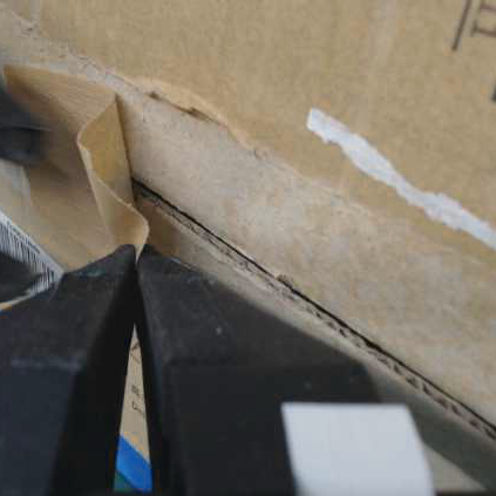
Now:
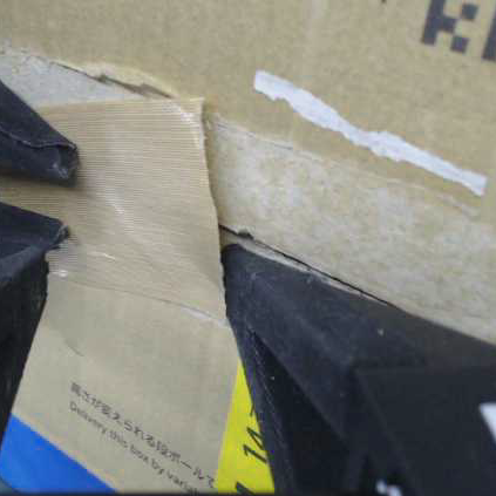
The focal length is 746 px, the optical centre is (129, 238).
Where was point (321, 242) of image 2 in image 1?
[364, 304]
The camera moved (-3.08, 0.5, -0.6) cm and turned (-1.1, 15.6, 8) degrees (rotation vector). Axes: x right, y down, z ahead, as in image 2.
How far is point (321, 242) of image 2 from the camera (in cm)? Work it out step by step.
Match in image 1: (364, 304)
Lens distortion: small
Corrected for the turn = (364, 304) rotated by (1.1, -15.6, -8) degrees = (160, 269)
Disparity in x = 160 − 321 = -161 px
Pixels from centre = 160 − 129 = 31 px
Depth = (focal length × move right − pixels from centre × move ahead) ÷ disparity = (746 × (-3.08) − 31 × (-0.6)) ÷ (-161) = (-2297.68 − (-18.6)) ÷ (-161) = -2279.08 ÷ (-161) = 14.2 cm
